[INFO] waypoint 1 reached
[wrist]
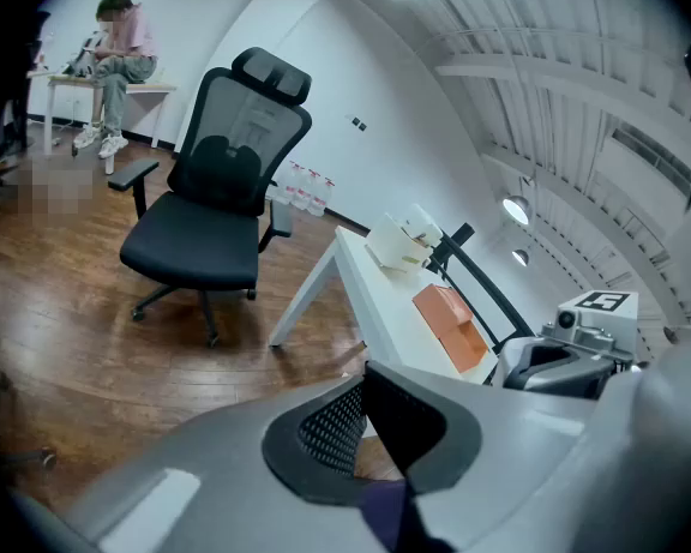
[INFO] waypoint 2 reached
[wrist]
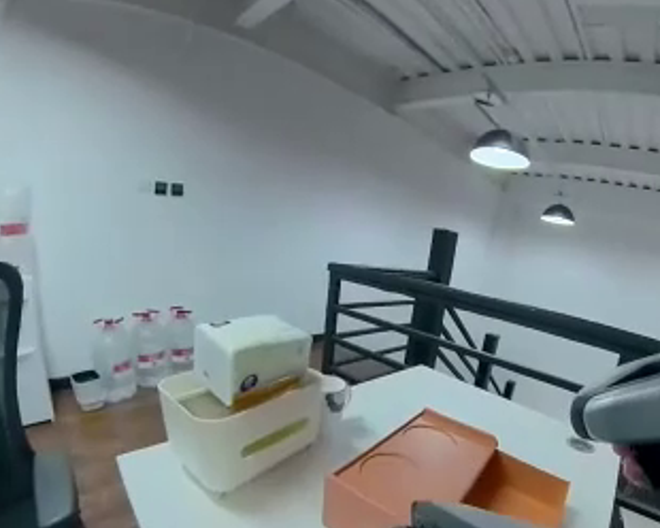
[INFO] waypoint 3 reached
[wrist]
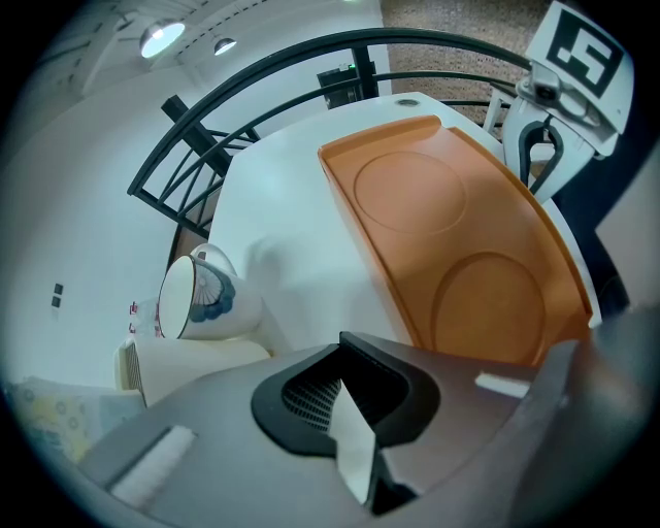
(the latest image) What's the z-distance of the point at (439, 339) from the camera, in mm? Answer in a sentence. That's 65 millimeters.
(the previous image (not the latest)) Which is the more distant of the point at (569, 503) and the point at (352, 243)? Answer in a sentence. The point at (352, 243) sits farther back.
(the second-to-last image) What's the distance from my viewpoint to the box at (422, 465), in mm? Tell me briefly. About 346 millimeters.
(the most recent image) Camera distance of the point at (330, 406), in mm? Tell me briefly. 80 millimeters, roughly.
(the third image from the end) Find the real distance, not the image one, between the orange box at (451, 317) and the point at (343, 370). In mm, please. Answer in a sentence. My estimate is 828 millimeters.
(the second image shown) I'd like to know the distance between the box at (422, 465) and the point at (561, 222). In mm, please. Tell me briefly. Close to 4215 millimeters.
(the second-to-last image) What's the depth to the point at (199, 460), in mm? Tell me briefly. Roughly 348 millimeters from the viewpoint.
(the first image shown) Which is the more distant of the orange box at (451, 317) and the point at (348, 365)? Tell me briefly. Looks like the point at (348, 365).
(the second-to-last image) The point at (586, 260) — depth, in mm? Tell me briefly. Around 3390 millimeters.
